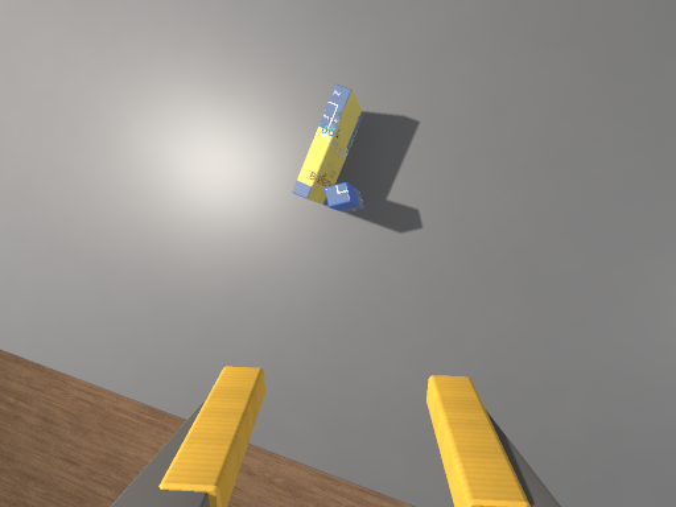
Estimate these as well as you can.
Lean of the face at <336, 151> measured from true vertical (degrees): 0 deg
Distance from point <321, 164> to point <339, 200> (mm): 31 mm
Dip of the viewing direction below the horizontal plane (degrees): 78 deg
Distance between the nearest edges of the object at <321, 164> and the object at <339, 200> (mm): 9 mm
